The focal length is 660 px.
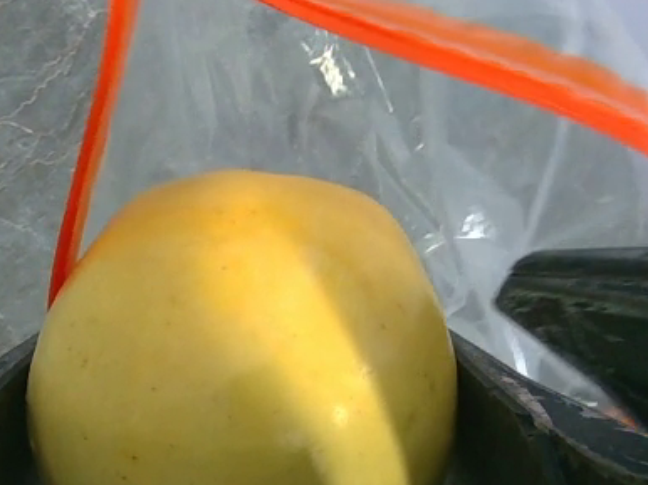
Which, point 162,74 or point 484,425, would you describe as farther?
point 162,74

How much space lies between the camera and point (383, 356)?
0.10 meters

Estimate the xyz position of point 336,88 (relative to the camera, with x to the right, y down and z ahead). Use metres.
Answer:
(0.006, -0.084, 0.360)

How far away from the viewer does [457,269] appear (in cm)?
38.5

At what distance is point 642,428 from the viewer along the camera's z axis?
0.468 ft

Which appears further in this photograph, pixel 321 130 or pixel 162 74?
pixel 321 130

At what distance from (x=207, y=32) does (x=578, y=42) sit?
38.7cm

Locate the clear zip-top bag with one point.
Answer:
(380, 108)

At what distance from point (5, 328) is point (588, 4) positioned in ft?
1.85

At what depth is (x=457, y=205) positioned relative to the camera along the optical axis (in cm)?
40.7

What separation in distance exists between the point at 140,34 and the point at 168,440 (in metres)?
0.24

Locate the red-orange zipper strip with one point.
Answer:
[464,49]

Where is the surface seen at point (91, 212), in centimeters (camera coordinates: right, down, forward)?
(-9.6, -1.3, 26.4)

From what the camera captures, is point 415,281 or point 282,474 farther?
point 415,281

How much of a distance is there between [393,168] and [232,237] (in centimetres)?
29.5

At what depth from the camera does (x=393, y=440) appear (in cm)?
9.4

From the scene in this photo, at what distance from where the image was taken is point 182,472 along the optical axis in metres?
0.08

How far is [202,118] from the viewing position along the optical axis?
303mm

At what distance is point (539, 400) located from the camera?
0.340 ft
